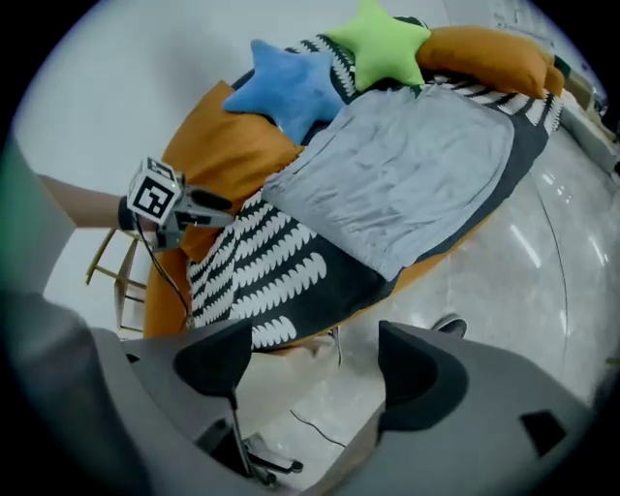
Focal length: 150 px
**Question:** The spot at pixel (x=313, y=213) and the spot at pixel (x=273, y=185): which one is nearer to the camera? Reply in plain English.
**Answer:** The spot at pixel (x=313, y=213), it seems.

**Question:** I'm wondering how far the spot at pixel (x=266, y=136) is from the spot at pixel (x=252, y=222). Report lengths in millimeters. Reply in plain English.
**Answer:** About 242 mm.

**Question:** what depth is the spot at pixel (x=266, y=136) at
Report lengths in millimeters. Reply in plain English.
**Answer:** It's roughly 331 mm from the lens.

